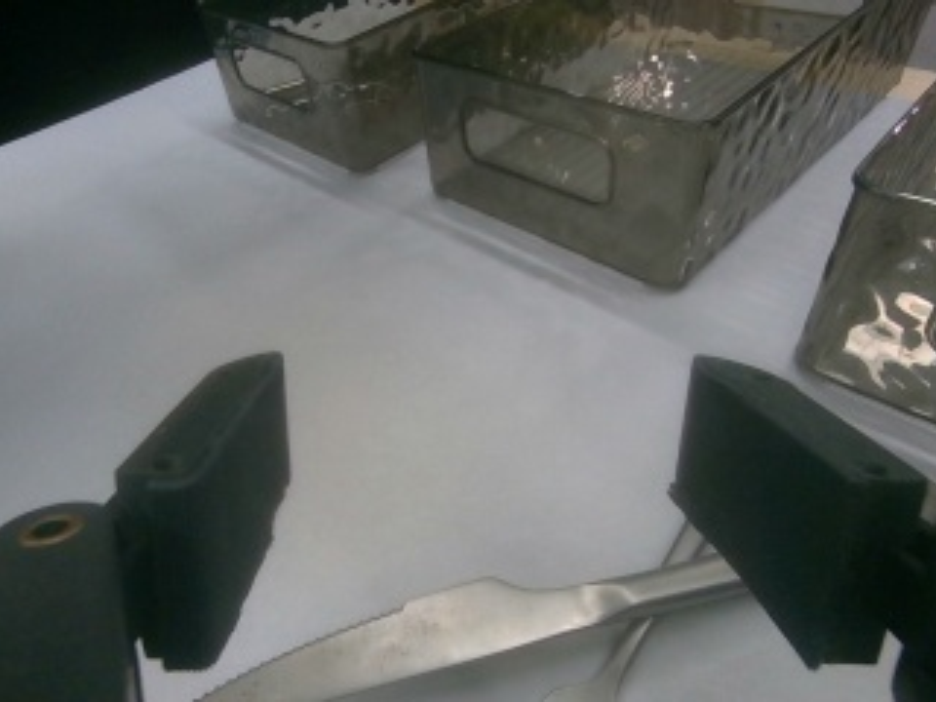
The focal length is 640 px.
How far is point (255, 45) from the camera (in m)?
0.375
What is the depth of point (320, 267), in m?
0.318
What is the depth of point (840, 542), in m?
0.068
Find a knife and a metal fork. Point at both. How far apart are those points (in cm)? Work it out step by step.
Knife: pixel (484, 618), depth ~ 16.5 cm
Metal fork: pixel (615, 668), depth ~ 16.9 cm
Gap across the image ~ 3.9 cm
Depth gap = 16.9 - 16.5 = 0.4 cm
Total distance = sqrt(gap across the image**2 + depth gap**2) = sqrt(3.9**2 + 0.4**2) = 3.9 cm
